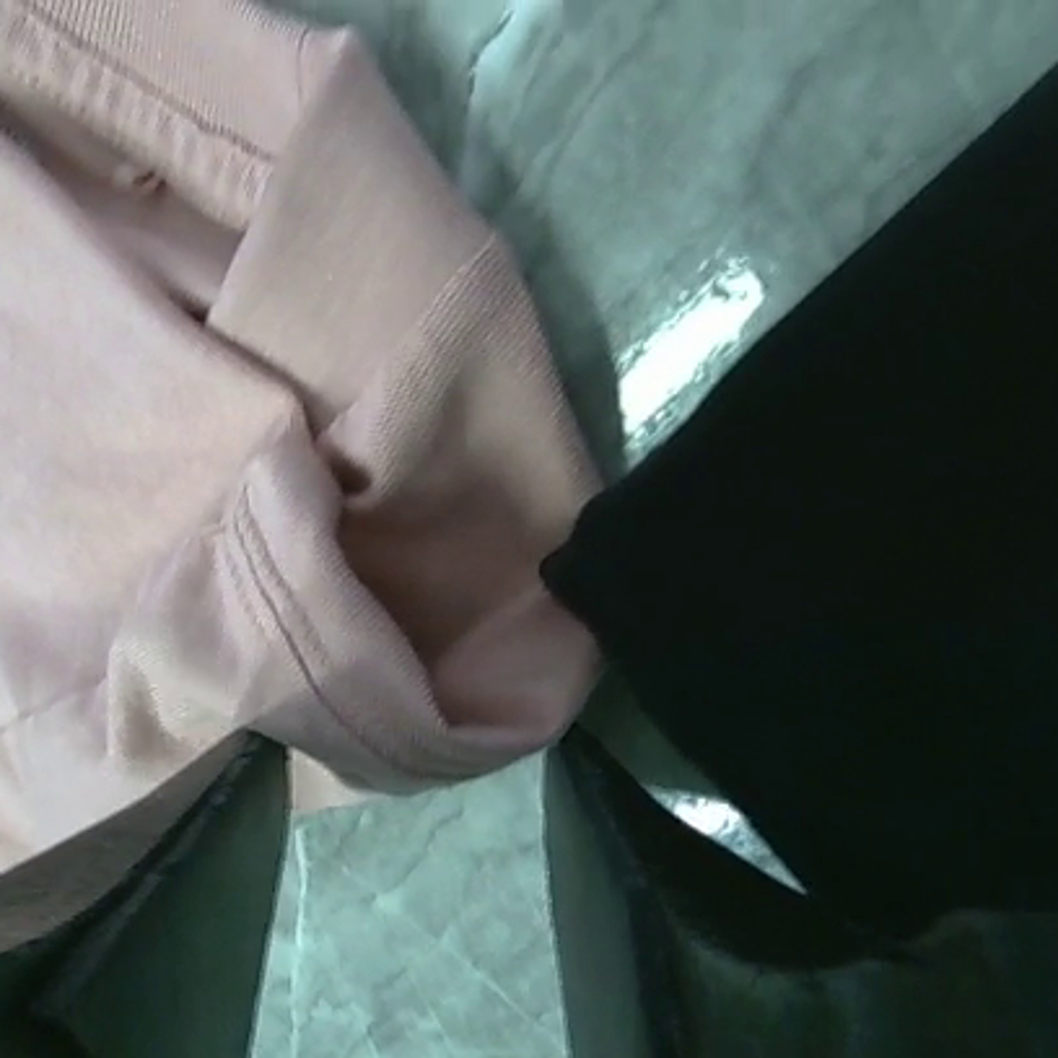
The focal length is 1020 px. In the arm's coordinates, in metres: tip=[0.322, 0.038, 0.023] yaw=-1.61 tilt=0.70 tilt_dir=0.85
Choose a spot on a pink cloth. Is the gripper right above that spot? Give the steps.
Pink cloth: pixel (84, 416)
Where the gripper would land: (412, 742)
Offset right in the image ≈ -0.066 m
Offset up in the image ≈ 0.038 m
Image right, in the arm's axes = (cos(yaw), sin(yaw)) = (cos(-1.61), sin(-1.61)) = (-0.039, -0.999)
Image up, in the arm's axes = (-sin(yaw), cos(yaw)) = (0.999, -0.039)
Move = offset right · image right + offset up · image up = -0.066 · (-0.039, -0.999) + 0.038 · (0.999, -0.039) = (0.041, 0.064) m
Target = tip + move = (0.322, 0.038) + (0.041, 0.064) = (0.363, 0.102) m
Length of the move = √(0.041² + 0.064²) = 0.076 m
Lined up (within 0.02 m)? 0.076 ≥ 0.02, so no
